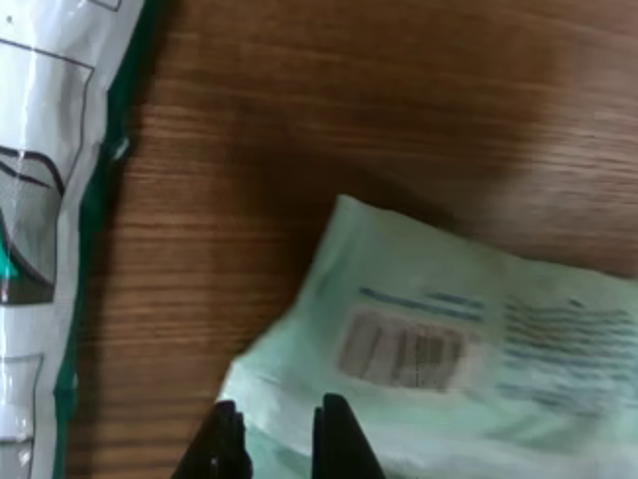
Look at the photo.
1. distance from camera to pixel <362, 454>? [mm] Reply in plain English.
From the viewpoint of this photo, pixel <362, 454> is 74mm away.
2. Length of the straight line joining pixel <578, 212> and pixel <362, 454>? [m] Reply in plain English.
As the crow flies, pixel <578, 212> to pixel <362, 454> is 0.113m.
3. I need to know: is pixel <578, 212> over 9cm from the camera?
Yes
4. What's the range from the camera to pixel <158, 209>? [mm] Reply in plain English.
Relative to the camera, pixel <158, 209> sits at a depth of 120mm.
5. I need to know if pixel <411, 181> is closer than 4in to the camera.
No
